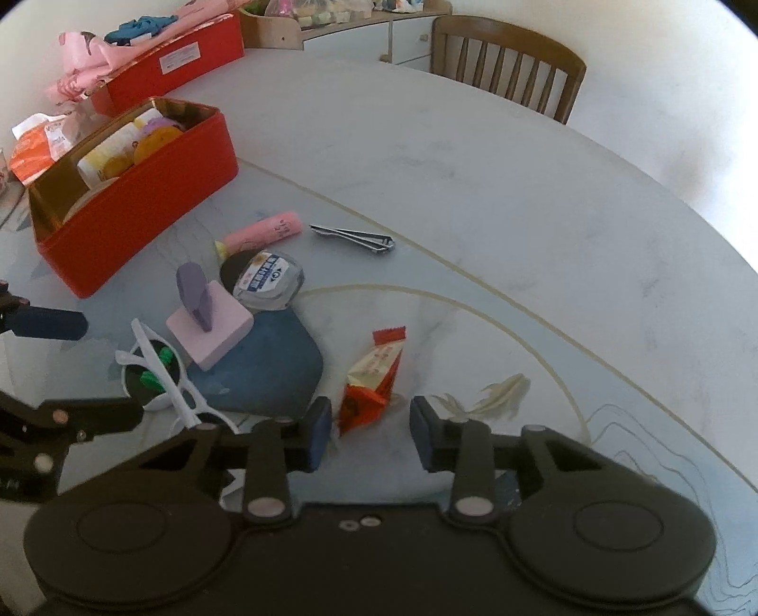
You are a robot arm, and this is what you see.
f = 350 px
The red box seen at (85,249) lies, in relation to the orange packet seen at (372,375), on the left side of it in the image.
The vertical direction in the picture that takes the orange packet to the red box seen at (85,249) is up.
